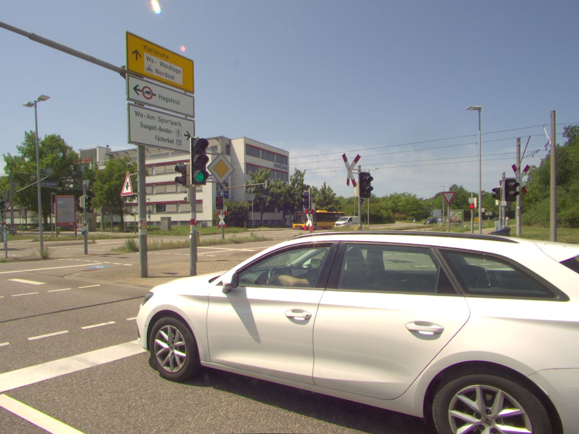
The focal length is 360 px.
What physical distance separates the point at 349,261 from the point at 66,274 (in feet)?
36.4

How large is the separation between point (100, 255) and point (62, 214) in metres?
19.2

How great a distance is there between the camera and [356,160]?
13894 mm

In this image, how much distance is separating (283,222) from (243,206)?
1861cm

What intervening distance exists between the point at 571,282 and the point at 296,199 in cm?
6618

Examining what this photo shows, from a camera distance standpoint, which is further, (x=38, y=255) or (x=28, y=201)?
(x=28, y=201)

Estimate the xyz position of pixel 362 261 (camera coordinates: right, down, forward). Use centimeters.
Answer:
(61, 36, 302)

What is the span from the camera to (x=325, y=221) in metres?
58.8

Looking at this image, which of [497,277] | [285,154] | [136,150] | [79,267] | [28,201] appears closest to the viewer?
[497,277]

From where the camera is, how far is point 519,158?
28180 mm

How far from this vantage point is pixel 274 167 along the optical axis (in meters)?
69.9

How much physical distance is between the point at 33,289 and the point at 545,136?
87.9 ft

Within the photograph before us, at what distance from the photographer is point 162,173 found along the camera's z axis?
5989 cm

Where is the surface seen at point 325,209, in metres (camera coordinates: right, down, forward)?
(7.18, -1.37, 72.47)

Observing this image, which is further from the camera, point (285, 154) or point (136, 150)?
point (285, 154)

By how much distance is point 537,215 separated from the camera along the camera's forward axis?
3992 cm

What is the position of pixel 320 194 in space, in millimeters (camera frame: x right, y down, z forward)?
(6466, -4626, 74858)

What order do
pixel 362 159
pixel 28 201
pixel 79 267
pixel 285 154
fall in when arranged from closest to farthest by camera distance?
pixel 79 267 < pixel 362 159 < pixel 28 201 < pixel 285 154

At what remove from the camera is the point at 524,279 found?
2520 mm

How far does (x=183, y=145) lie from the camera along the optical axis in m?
11.1

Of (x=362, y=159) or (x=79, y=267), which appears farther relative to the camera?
(x=362, y=159)

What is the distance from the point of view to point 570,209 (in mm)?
36628

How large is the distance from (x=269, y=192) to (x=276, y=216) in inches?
559
